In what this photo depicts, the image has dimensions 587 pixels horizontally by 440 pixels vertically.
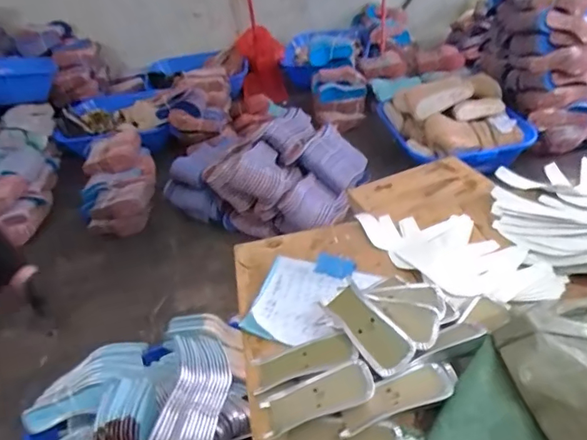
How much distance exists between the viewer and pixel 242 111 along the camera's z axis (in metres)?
2.50

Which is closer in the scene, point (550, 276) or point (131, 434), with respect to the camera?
point (550, 276)

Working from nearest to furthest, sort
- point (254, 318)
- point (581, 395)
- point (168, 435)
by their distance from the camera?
point (581, 395) → point (254, 318) → point (168, 435)

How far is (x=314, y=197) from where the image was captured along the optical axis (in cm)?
177.8

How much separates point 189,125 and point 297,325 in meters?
1.91

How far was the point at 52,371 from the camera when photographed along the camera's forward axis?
1.41 meters

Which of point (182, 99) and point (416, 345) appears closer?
point (416, 345)

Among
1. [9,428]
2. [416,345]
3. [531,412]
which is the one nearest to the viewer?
[531,412]

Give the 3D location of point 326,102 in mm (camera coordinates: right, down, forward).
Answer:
(172, -618, 2553)

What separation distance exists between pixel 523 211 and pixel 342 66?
194.8cm

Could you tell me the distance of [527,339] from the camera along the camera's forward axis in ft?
1.49

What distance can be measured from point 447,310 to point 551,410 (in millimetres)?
158

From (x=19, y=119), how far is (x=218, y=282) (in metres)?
1.61

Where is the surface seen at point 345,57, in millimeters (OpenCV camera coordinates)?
(273, -852, 2545)

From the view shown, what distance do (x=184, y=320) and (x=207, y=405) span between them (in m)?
0.29

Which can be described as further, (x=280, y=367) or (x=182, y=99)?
(x=182, y=99)

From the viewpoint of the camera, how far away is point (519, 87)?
6.838 feet

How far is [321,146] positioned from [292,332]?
133.6cm

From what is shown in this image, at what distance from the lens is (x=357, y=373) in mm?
482

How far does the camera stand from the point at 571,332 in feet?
1.47

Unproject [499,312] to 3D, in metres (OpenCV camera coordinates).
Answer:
(0.235, 0.106, 0.551)

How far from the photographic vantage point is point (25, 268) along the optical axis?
1.46 meters

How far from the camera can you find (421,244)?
67.3 cm
